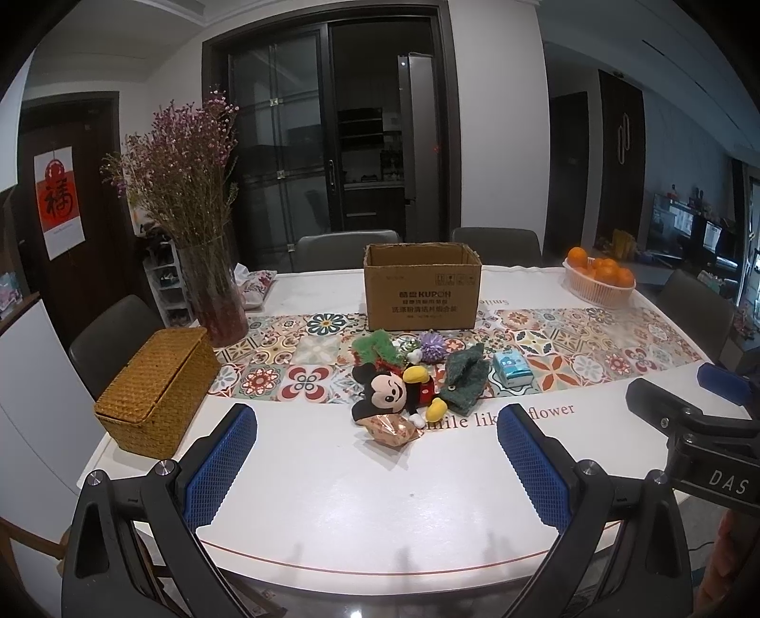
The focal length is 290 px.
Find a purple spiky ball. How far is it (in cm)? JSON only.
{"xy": [432, 347], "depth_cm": 50.8}
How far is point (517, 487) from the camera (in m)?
0.306
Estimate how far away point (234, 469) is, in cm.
8.9
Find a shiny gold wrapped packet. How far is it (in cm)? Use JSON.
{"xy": [392, 428], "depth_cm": 36.6}
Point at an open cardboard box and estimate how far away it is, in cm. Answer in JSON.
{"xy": [423, 293], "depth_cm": 57.7}
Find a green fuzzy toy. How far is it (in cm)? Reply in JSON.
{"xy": [378, 347], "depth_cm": 49.7}
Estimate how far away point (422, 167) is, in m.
1.702
